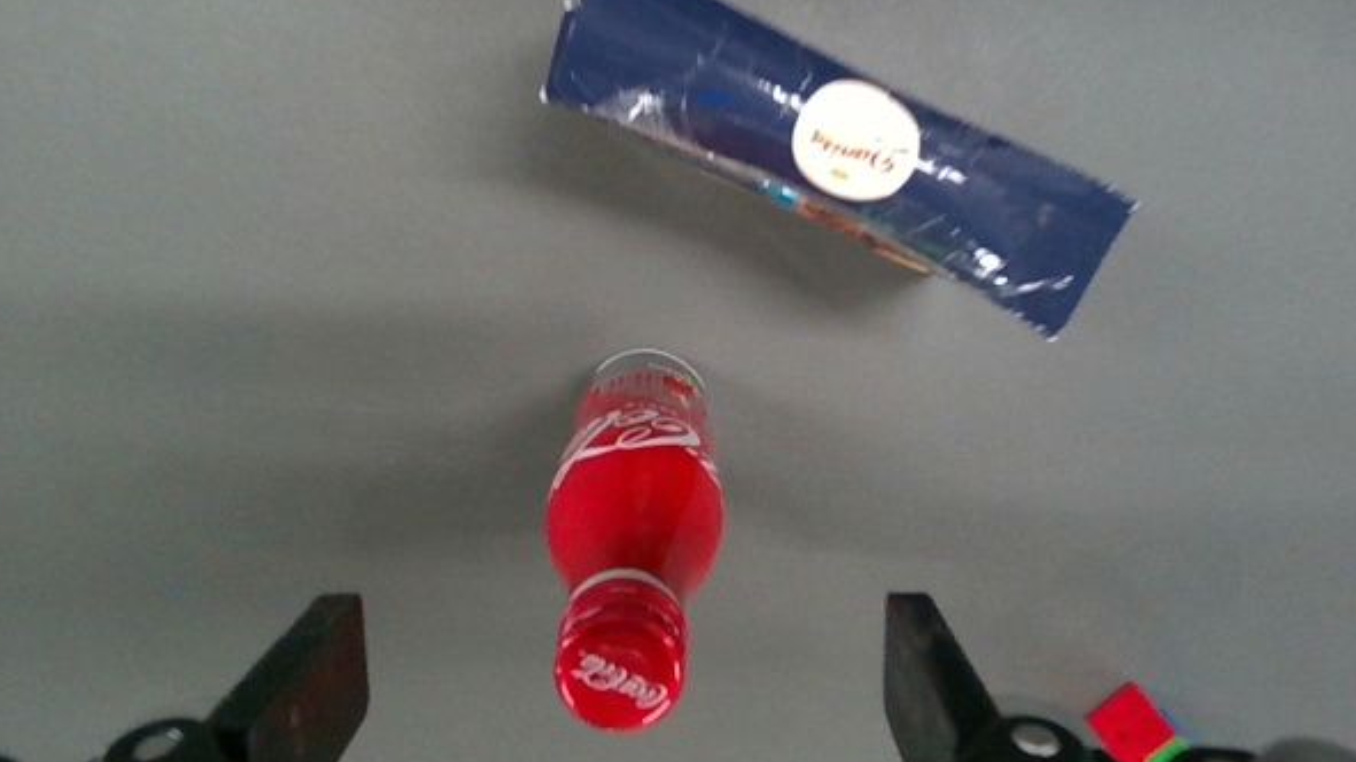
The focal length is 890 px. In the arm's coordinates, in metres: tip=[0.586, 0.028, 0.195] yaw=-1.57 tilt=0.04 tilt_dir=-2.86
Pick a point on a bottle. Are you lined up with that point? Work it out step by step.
Bottle: at (634, 538)
Spot straight below the gripper: (636, 429)
Error right in the image ≈ 0.000 m
Error up in the image ≈ -0.016 m
Image right, in the arm's axes = (cos(yaw), sin(yaw)) = (cos(-1.57), sin(-1.57)) = (0.001, -1.000)
Image up, in the arm's axes = (-sin(yaw), cos(yaw)) = (1.000, 0.001)
Move = error right × image right + error up × image up = 0.000 × (0.001, -1.000) + (-0.016) × (1.000, 0.001) = (-0.016, 0.000) m
New position = tip + move = (0.586, 0.028) + (-0.016, 0.000) = (0.570, 0.028) m
Distance to move = √((-0.016)² + 0.000²) = 0.016 m
Lined up (within 0.02 m)? 0.016 < 0.02, so yes
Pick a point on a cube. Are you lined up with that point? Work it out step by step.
Cube: at (1136, 719)
Spot straight below the gripper: (636, 429)
Error right in the image ≈ 0.204 m
Error up in the image ≈ -0.162 m
Image right, in the arm's axes = (cos(yaw), sin(yaw)) = (cos(-1.57), sin(-1.57)) = (0.001, -1.000)
Image up, in the arm's axes = (-sin(yaw), cos(yaw)) = (1.000, 0.001)
Move = error right × image right + error up × image up = 0.204 × (0.001, -1.000) + (-0.162) × (1.000, 0.001) = (-0.162, -0.204) m
New position = tip + move = (0.586, 0.028) + (-0.162, -0.204) = (0.424, -0.176) m
Distance to move = √((-0.162)² + (-0.204)²) = 0.260 m
Lined up (within 0.02 m)? 0.260 ≥ 0.02, so no
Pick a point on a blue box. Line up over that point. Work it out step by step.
Blue box: at (838, 138)
Spot straight below the gripper: (636, 429)
Error right in the image ≈ 0.054 m
Error up in the image ≈ 0.082 m
Image right, in the arm's axes = (cos(yaw), sin(yaw)) = (cos(-1.57), sin(-1.57)) = (0.001, -1.000)
Image up, in the arm's axes = (-sin(yaw), cos(yaw)) = (1.000, 0.001)
Move = error right × image right + error up × image up = 0.054 × (0.001, -1.000) + 0.082 × (1.000, 0.001) = (0.082, -0.054) m
New position = tip + move = (0.586, 0.028) + (0.082, -0.054) = (0.668, -0.026) m
Distance to move = √(0.082² + (-0.054)²) = 0.098 m
Already lined up (within 0.02 m)? 0.098 ≥ 0.02, so no
